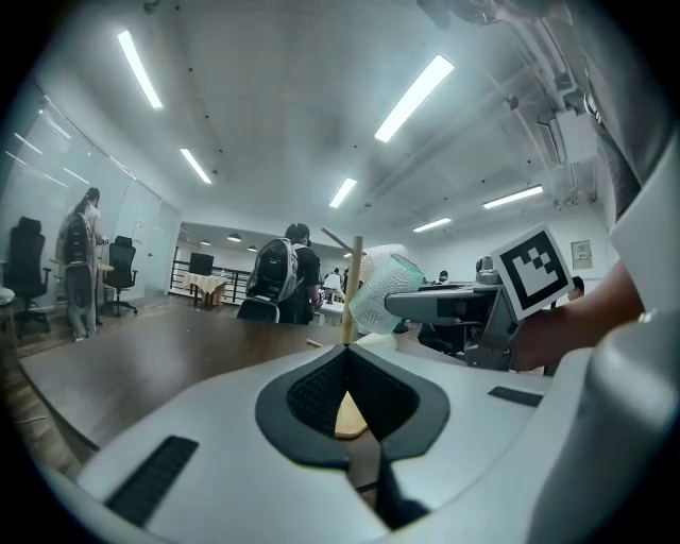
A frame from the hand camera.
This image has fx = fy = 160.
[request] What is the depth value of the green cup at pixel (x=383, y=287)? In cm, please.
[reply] 19.7
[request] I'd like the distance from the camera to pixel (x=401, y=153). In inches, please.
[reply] 104.1
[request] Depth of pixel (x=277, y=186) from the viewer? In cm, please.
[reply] 416.5
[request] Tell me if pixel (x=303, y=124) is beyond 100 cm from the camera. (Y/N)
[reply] Y.
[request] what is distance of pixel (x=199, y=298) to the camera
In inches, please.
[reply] 127.3
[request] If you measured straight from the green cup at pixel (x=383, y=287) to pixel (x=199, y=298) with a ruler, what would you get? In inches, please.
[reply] 189.1
